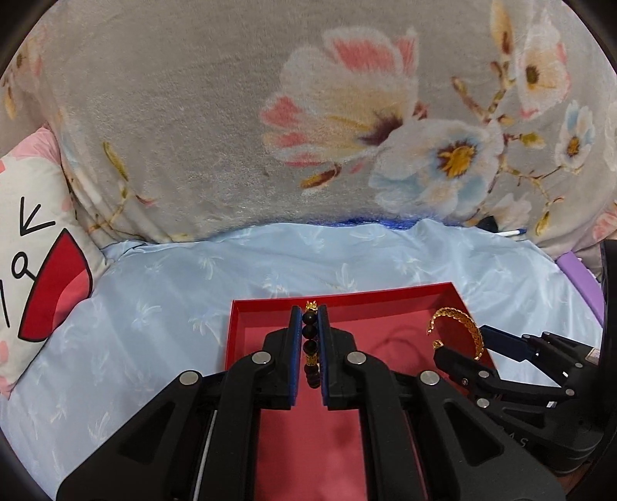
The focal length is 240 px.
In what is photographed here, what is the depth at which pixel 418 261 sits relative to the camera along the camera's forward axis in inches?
11.30

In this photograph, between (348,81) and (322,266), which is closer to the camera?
(348,81)

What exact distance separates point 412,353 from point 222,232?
31.4cm

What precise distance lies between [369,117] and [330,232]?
170 mm

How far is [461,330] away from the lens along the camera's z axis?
8.30 inches

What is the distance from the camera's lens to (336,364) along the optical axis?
2.93 inches

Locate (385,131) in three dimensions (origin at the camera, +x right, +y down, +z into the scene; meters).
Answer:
(0.090, -0.141, 0.247)

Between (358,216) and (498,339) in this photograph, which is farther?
(358,216)

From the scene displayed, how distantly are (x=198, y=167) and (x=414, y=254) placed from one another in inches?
12.03

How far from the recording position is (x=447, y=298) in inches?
9.49

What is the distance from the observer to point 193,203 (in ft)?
1.004

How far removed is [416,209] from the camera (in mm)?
343

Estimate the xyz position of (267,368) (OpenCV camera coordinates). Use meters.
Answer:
(-0.014, 0.040, 0.071)

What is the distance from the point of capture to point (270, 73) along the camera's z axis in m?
0.188

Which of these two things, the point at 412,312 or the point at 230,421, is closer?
the point at 230,421

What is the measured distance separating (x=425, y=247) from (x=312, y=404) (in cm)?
25.0

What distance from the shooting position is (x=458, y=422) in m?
0.043
